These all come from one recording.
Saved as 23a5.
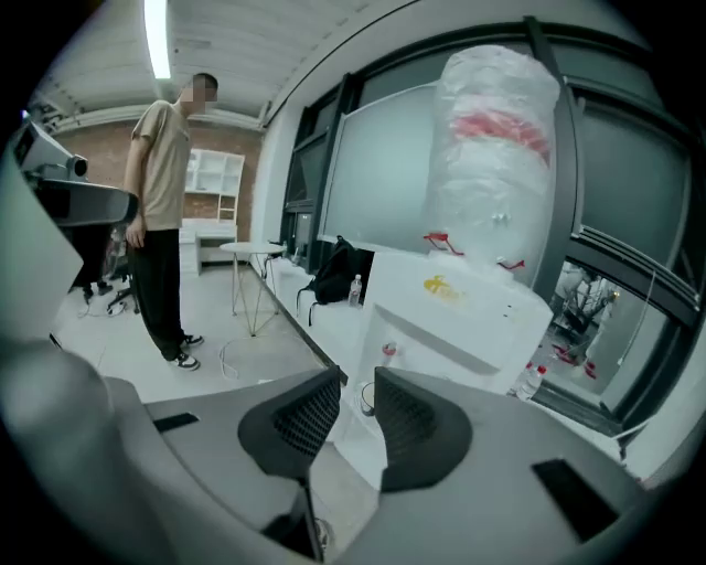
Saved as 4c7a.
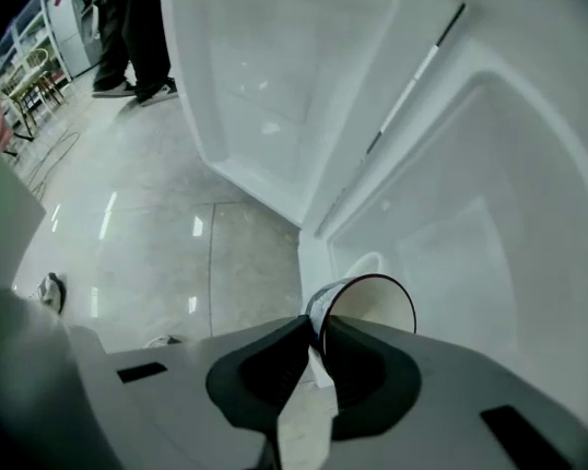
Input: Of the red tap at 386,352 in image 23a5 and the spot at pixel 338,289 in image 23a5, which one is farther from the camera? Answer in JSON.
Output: {"result": "spot at pixel 338,289 in image 23a5"}
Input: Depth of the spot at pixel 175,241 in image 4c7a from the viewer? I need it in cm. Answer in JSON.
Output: {"result_cm": 33}
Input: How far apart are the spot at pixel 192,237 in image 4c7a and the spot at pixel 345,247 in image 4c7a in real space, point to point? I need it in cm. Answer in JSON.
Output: {"result_cm": 31}
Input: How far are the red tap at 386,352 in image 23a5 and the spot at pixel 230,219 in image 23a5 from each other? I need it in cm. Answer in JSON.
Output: {"result_cm": 363}
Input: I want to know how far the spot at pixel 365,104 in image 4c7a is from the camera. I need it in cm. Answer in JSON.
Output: {"result_cm": 9}
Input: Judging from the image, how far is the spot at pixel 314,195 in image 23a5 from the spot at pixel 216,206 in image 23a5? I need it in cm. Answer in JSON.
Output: {"result_cm": 232}
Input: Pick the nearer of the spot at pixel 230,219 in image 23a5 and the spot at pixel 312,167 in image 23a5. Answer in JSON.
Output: {"result": "spot at pixel 312,167 in image 23a5"}
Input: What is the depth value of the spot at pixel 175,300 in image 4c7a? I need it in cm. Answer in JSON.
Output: {"result_cm": 29}
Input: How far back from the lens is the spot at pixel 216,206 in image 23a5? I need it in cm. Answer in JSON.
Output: {"result_cm": 235}
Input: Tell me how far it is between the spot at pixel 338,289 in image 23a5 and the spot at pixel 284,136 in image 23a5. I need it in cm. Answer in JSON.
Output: {"result_cm": 264}
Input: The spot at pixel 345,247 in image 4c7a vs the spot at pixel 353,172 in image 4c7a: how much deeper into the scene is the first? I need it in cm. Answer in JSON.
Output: {"result_cm": 12}
